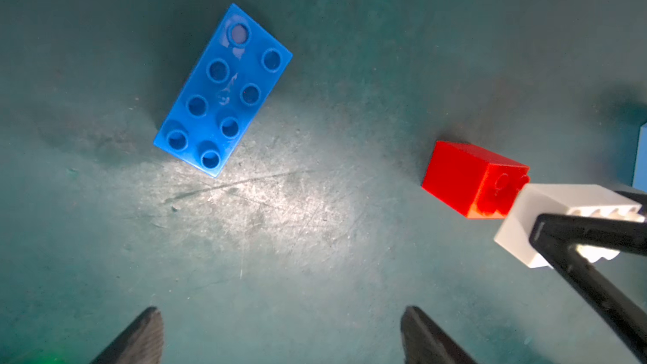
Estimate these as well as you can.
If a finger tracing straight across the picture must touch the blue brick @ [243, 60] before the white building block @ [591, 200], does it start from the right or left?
left

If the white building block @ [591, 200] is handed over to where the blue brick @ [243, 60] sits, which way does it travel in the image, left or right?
left

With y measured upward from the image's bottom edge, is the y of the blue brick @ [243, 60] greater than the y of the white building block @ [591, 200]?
yes

